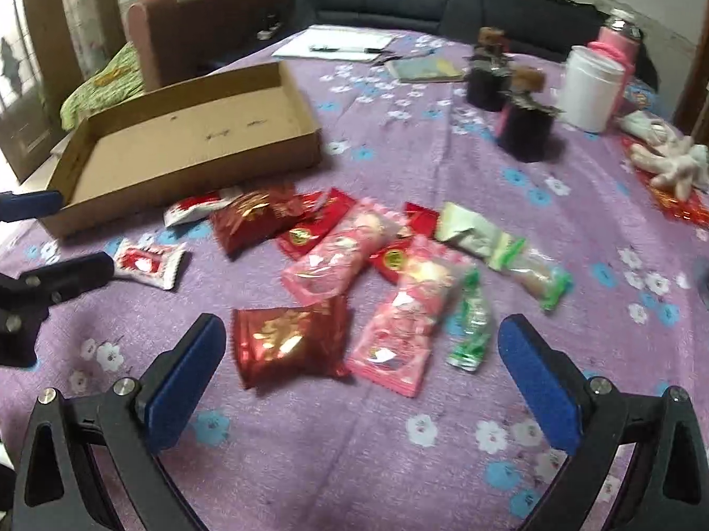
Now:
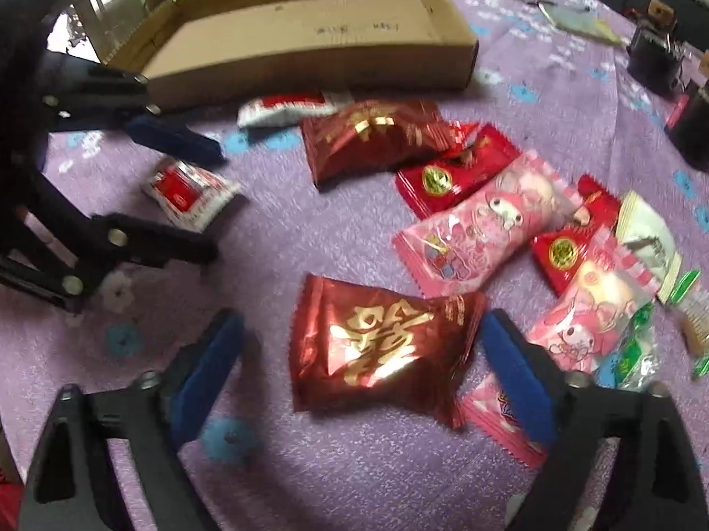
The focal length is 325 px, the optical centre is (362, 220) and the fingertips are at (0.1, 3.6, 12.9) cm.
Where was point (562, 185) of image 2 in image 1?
[390, 215]
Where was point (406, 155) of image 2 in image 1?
[279, 225]
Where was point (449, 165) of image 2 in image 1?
[307, 224]
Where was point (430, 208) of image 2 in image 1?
[300, 254]
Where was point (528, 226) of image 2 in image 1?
[365, 249]
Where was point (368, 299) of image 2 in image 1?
[272, 315]
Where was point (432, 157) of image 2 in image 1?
[296, 222]
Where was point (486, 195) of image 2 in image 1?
[332, 237]
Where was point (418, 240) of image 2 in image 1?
[294, 275]
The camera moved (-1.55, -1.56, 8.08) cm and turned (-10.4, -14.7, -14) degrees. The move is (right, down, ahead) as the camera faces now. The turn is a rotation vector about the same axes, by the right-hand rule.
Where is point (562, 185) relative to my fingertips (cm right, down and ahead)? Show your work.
Same point in image 1: (390, 215)
Lens distortion: too large to triangulate
Estimated depth ≈ 13.9 cm
Right of the camera ≈ 10.0 cm
Down from the camera ≈ -1.8 cm
Offset = (right, down, depth) - fingertips = (10.0, -1.8, 13.9) - (0.1, 3.6, 12.9) = (9.9, -5.4, 1.0) cm
Between the fingers? no
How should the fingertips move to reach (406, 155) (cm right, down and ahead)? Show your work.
Same point in image 1: (279, 225)
Lens distortion: too large to triangulate
Estimated depth ≈ 14.8 cm
Right of the camera = (x - centre x) * depth / focal length = (406 - 362) * 14.8 / 325 = 2.0 cm
Down from the camera = (y - centre y) * depth / focal length = (155 - 220) * 14.8 / 325 = -3.0 cm
Offset = (right, down, depth) - fingertips = (2.0, -3.0, 14.8) - (0.1, 3.6, 12.9) = (1.9, -6.6, 1.9) cm
Between the fingers? no
